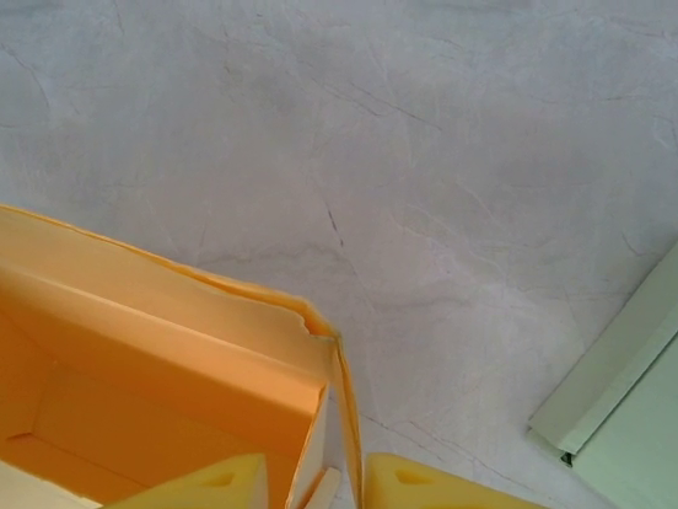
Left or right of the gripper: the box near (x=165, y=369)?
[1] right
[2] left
2
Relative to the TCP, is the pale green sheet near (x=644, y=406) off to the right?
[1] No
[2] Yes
2
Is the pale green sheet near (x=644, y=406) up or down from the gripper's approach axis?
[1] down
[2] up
1
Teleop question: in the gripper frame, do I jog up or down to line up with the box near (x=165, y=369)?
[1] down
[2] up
1
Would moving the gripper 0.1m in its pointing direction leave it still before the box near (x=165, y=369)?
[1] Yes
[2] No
2
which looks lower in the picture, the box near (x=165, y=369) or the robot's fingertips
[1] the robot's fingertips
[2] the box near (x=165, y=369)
1
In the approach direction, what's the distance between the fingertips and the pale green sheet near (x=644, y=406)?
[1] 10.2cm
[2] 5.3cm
2
